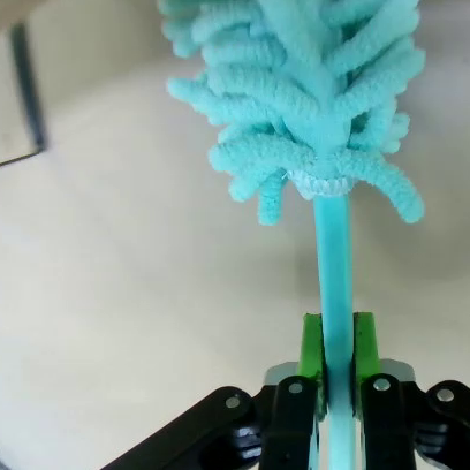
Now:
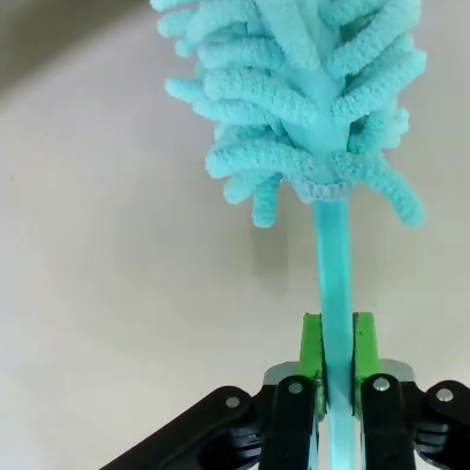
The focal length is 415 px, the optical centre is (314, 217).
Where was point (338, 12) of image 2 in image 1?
moved
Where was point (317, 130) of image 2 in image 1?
moved
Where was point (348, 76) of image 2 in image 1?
moved
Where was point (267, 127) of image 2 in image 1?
moved
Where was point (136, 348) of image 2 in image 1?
[453, 337]
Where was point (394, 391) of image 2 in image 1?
on the gripper
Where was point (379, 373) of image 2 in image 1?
on the gripper
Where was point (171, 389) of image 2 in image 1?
hidden
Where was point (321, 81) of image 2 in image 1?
moved
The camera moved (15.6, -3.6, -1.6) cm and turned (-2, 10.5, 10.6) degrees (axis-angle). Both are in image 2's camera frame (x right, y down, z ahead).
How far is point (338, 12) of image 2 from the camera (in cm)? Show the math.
Match in image 1: it moved, so can't triangulate
Depth by eye ≈ 9.4 cm
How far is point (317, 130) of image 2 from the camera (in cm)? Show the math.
Match in image 1: it moved, so can't triangulate
Depth by eye ≈ 10.4 cm
